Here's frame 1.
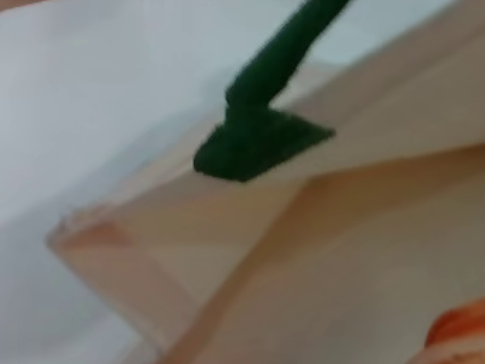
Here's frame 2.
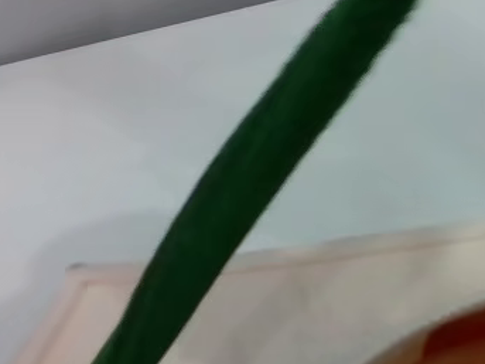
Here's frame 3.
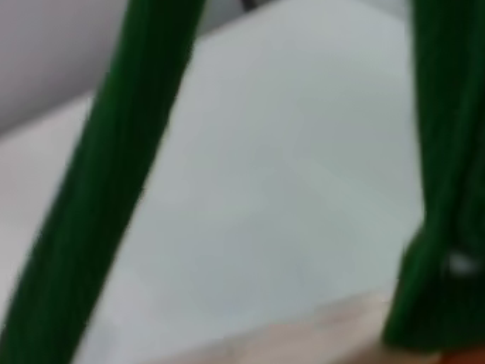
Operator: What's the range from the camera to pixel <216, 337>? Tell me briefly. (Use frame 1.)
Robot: The range from the camera to pixel <216, 337> is 39.2 centimetres.
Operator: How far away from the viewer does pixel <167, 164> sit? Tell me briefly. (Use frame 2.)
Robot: Measured from the camera, pixel <167, 164> is 54.7 centimetres away.
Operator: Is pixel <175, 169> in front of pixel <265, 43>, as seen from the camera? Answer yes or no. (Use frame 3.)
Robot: Yes.
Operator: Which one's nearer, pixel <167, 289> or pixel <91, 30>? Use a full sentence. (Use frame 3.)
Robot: When pixel <167, 289> and pixel <91, 30> are compared by distance to the camera, the closer is pixel <167, 289>.
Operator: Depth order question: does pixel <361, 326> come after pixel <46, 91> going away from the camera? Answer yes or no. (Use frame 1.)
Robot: No.
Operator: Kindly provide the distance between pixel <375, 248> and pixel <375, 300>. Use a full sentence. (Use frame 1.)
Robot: Measured point to point, pixel <375, 248> and pixel <375, 300> are 3.4 centimetres apart.
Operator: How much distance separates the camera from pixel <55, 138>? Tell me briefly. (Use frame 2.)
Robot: Looking through the camera, pixel <55, 138> is about 59.1 centimetres away.
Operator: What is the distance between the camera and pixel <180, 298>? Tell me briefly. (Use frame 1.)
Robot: Pixel <180, 298> sits 39.8 centimetres from the camera.
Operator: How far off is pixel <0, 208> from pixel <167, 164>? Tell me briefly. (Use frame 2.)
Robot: Going straight from pixel <167, 164> to pixel <0, 208> covers 10.2 centimetres.
